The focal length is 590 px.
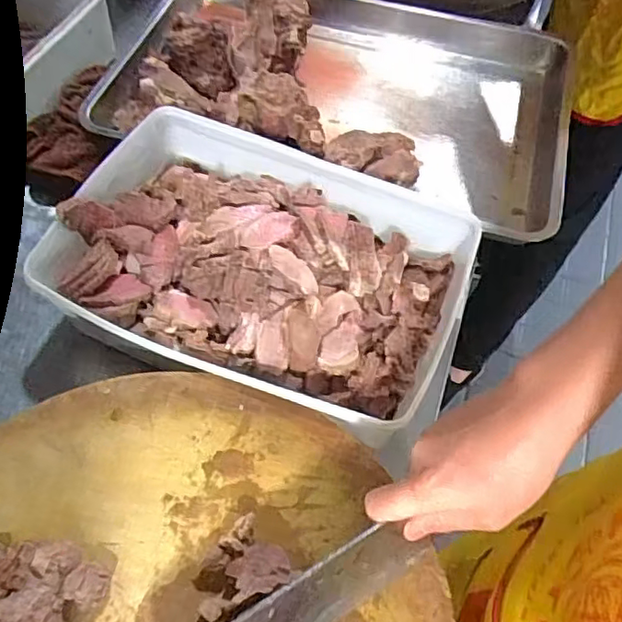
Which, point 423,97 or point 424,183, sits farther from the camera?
point 423,97

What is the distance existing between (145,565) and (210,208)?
1.091ft

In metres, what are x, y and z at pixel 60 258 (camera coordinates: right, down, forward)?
(-0.238, -0.050, 0.562)

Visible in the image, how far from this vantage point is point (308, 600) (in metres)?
0.363

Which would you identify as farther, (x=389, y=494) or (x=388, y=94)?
(x=388, y=94)

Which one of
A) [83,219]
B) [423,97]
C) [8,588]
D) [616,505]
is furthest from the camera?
[423,97]

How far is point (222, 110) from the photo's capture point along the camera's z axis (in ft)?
2.459

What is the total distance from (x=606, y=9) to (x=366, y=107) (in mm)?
361

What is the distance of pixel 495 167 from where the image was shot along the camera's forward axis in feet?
2.540

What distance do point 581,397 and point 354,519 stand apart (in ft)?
0.658

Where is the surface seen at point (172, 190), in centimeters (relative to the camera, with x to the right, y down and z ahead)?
(-13.6, -11.8, 58.1)

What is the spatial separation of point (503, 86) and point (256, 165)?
0.431 metres

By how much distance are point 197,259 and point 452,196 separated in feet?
1.174

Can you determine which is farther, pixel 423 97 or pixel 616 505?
pixel 423 97

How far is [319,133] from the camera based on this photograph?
2.479 ft

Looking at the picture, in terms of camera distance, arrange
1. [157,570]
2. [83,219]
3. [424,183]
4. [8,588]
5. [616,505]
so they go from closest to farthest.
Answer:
[616,505], [8,588], [157,570], [83,219], [424,183]

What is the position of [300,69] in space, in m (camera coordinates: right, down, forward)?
(-0.015, -0.348, 0.852)

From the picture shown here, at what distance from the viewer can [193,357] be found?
510 millimetres

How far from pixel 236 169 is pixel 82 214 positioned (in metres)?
0.184

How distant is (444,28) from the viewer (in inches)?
34.06

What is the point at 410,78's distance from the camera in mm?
863

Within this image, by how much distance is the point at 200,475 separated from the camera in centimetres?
46.2

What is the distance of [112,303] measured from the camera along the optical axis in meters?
0.553
